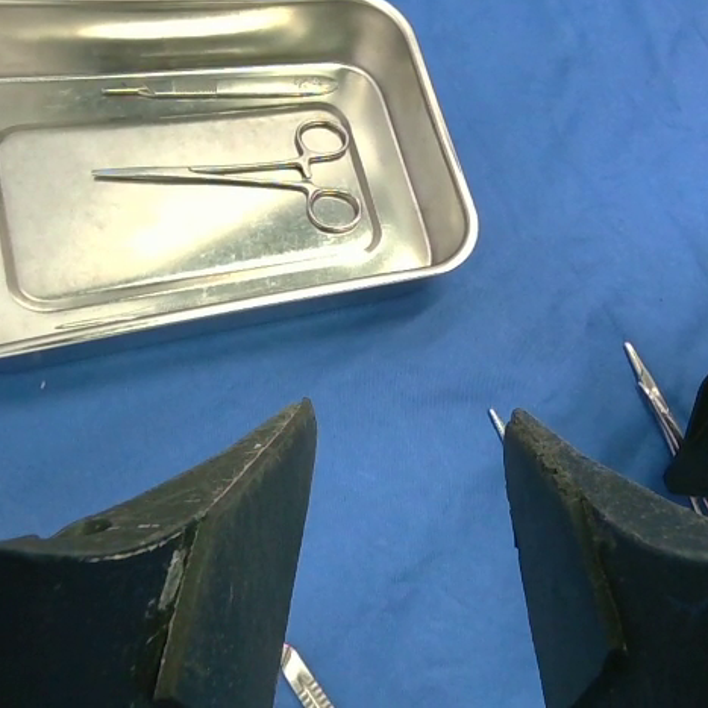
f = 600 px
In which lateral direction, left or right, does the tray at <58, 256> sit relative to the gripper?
left
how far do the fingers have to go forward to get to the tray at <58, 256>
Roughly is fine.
~12 cm
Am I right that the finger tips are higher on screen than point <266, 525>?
yes
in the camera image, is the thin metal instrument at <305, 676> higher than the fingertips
no
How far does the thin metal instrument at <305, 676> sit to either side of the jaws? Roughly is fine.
left: 4 cm
